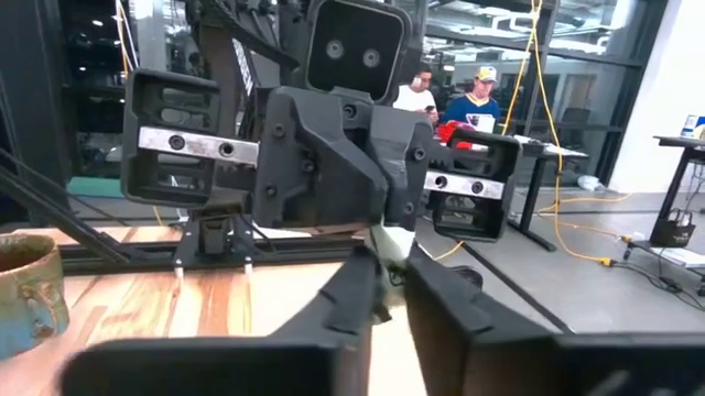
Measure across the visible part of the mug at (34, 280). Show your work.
Actual size ~ 12.3 cm
Opposite edges: (34, 235), (34, 345)
Size in the image = 345 - 235 = 110 px
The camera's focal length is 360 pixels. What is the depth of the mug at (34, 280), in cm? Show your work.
Depth = focal length * actual size / size in the image = 360 * 12.3 / 110 = 40.3 cm
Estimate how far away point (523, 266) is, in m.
2.615
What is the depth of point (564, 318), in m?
2.039
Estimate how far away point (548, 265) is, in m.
2.671
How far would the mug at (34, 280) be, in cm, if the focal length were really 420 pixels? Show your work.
Depth = focal length * actual size / size in the image = 420 * 12.3 / 110 = 47.0 cm
